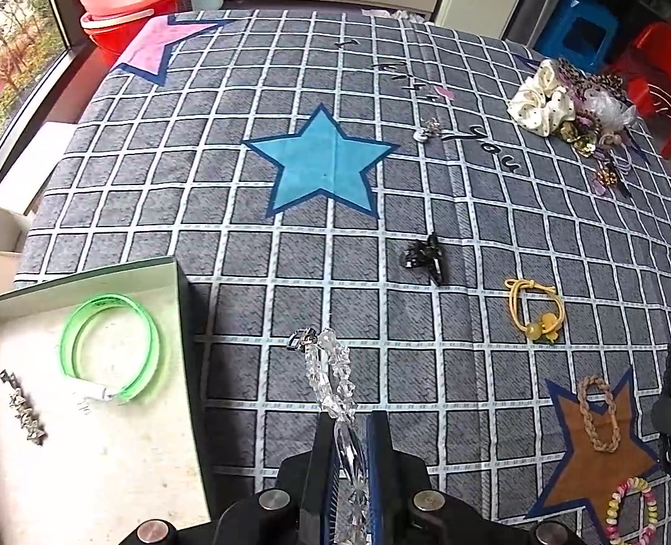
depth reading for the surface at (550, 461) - 235 mm
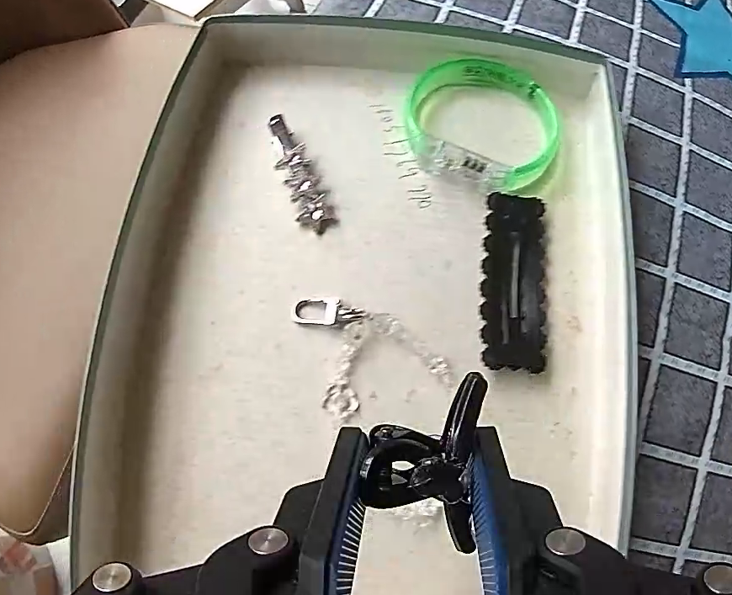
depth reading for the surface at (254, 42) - 251 mm
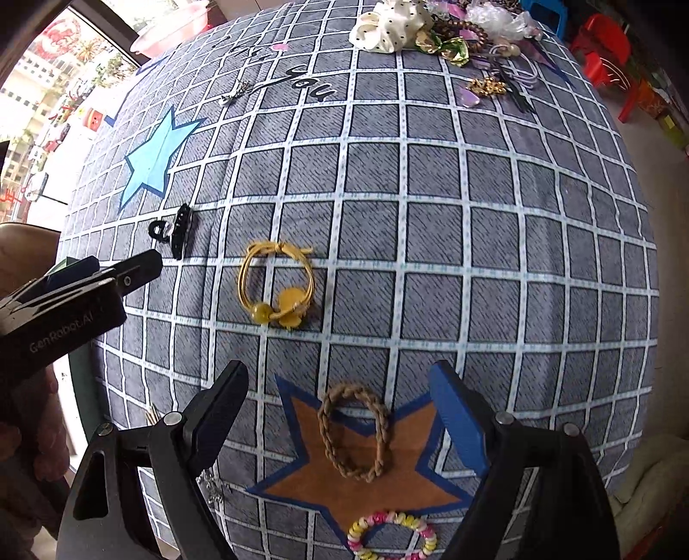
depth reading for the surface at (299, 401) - 153 mm
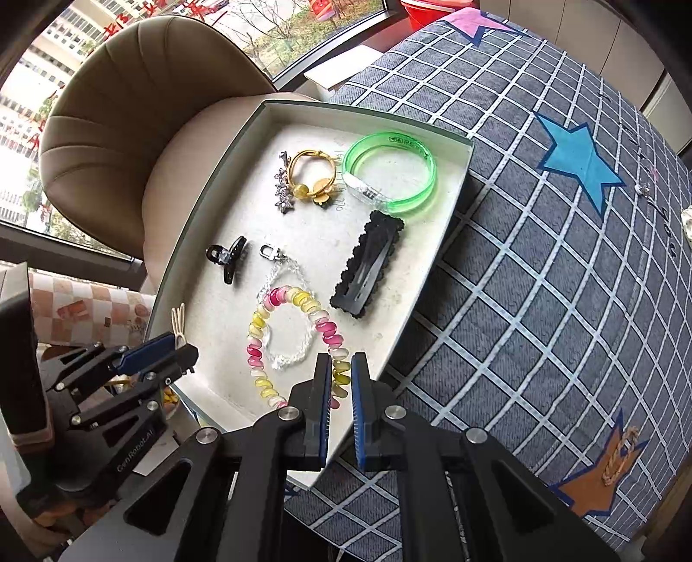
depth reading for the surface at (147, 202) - 495 mm
